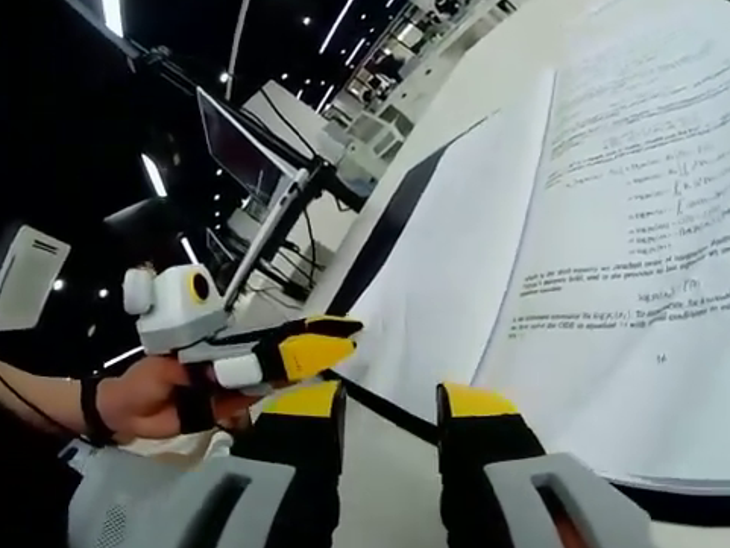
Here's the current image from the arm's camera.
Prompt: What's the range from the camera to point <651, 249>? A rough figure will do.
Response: About 8 centimetres.

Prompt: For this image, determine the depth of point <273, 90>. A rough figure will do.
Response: About 425 centimetres.

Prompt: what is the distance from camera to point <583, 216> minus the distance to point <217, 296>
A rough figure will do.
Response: About -16 centimetres.

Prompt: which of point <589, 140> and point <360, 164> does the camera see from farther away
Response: Point <360, 164>.

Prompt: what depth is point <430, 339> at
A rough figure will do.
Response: About 17 centimetres.

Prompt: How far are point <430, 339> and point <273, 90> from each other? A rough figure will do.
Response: About 520 centimetres.

